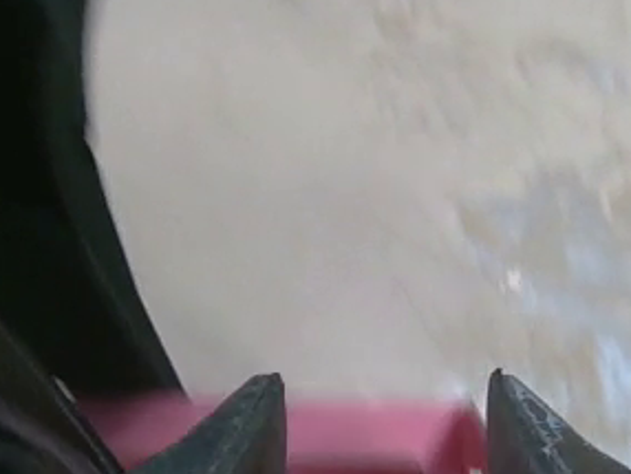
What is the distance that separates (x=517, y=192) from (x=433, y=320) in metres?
0.06

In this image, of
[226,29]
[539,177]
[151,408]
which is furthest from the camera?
[226,29]

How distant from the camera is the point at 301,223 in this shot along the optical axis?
33.6 centimetres

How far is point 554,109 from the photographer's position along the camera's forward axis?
328mm

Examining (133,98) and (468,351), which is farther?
(133,98)

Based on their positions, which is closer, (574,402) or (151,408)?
(151,408)

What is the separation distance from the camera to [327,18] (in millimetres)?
417

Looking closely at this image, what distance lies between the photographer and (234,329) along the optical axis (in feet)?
1.03

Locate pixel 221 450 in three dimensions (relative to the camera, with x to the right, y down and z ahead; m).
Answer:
(-0.011, 0.026, 0.105)

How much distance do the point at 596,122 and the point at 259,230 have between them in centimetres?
13.4

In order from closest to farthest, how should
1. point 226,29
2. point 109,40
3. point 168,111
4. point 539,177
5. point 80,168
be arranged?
point 80,168
point 539,177
point 168,111
point 226,29
point 109,40

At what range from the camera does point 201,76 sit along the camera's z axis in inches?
16.62

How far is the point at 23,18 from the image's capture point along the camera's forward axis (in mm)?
147

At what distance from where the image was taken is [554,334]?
0.27 metres

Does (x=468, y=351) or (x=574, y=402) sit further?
(x=468, y=351)

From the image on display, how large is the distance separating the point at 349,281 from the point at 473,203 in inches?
2.07

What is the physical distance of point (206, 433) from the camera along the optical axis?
11.2 centimetres

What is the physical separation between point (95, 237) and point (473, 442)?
88mm

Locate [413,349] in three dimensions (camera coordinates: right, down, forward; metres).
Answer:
(0.032, 0.037, 0.281)

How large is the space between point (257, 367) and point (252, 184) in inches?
3.56

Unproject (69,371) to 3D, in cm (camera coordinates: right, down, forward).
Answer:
(-5.7, 3.2, 20.6)

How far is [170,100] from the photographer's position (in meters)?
0.42

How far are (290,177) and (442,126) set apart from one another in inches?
2.53
